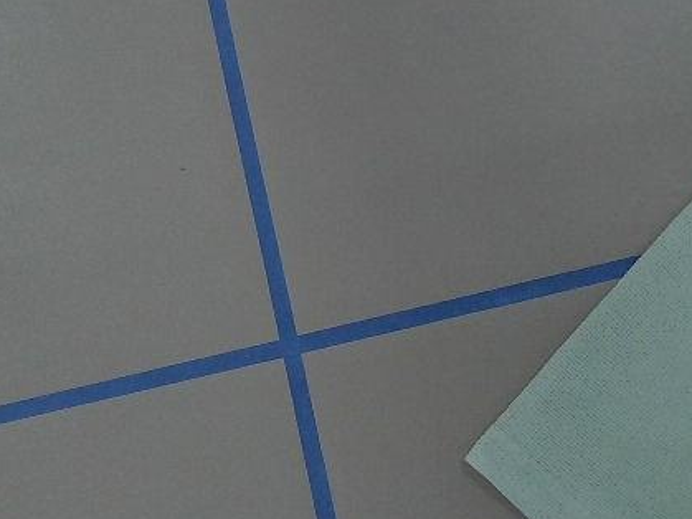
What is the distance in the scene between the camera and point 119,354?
42.9cm

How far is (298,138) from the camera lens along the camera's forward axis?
1.439 ft

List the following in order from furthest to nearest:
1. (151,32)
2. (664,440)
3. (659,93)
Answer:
(151,32) → (659,93) → (664,440)

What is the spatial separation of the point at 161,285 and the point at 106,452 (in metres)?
0.095

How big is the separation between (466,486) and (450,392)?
1.94 inches

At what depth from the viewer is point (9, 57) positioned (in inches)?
18.15

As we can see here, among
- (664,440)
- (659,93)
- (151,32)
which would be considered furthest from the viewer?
(151,32)

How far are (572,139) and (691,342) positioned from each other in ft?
0.415

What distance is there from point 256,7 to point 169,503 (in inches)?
11.20

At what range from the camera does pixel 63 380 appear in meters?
0.430

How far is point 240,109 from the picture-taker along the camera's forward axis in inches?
17.47

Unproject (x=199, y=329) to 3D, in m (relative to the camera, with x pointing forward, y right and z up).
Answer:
(0.427, -0.081, -0.039)

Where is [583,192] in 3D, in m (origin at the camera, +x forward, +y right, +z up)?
(0.420, 0.131, 0.037)

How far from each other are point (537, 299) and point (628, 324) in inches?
1.94

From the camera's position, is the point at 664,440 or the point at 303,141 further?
the point at 303,141

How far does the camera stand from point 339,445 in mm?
412

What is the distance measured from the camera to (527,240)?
0.419m

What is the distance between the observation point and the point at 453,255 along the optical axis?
0.421m

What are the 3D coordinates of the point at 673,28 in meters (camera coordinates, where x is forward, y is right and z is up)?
(0.429, 0.185, 0.131)

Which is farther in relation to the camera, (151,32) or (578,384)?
(151,32)

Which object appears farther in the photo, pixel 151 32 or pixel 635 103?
pixel 151 32

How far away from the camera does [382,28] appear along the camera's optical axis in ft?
1.456

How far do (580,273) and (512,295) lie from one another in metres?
0.038
